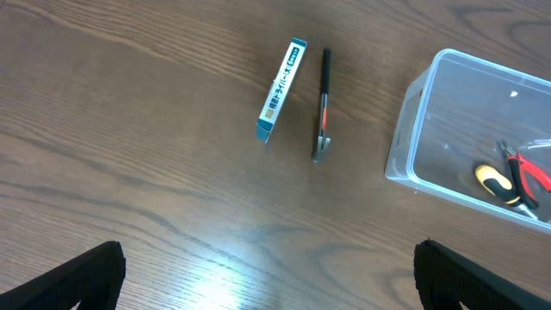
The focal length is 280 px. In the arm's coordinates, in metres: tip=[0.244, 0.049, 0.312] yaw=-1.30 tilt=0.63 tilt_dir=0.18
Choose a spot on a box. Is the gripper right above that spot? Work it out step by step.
Box: pixel (280, 87)
Spot straight below the gripper: (262, 215)
Gap right in the picture ≈ 0.020 m
Gap up in the picture ≈ 0.167 m
Picture right, in the arm's axes = (cos(yaw), sin(yaw)) = (cos(-1.30), sin(-1.30)) = (0.267, -0.964)
Picture up, in the arm's axes = (-sin(yaw), cos(yaw)) = (0.964, 0.267)
Move = gap right × picture right + gap up × picture up = 0.020 × (0.267, -0.964) + 0.167 × (0.964, 0.267) = (0.166, 0.025) m
Goal = tip + move = (0.244, 0.049) + (0.166, 0.025) = (0.410, 0.074) m
Distance to move = √(0.166² + 0.025²) = 0.168 m
Lined up (within 0.02 m)? 0.168 ≥ 0.02, so no
